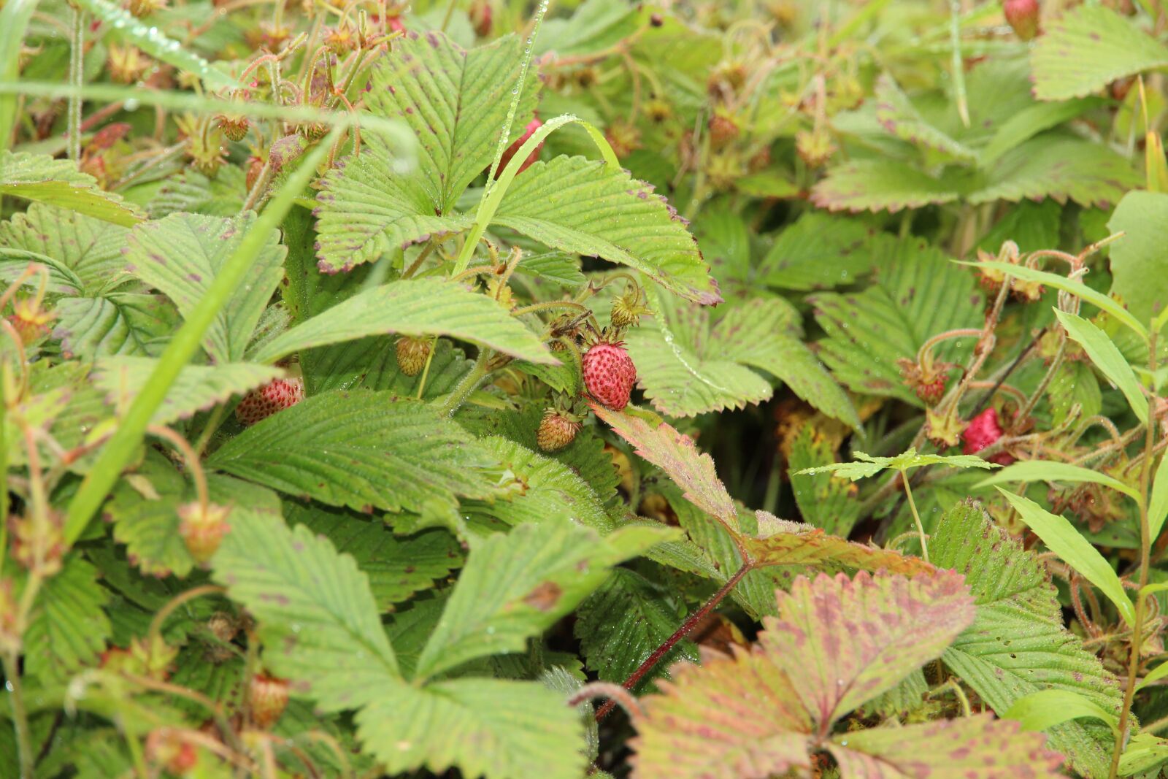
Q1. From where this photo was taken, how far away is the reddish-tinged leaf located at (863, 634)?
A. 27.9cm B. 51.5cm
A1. A

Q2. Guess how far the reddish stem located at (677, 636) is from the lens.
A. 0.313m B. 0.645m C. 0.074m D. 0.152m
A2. A

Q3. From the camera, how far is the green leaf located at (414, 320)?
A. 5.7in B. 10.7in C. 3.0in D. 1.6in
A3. B

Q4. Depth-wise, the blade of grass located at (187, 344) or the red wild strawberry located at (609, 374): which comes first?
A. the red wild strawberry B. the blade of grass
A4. B

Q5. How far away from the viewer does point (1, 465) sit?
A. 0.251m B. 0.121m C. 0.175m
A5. A

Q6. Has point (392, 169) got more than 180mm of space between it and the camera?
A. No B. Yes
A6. B

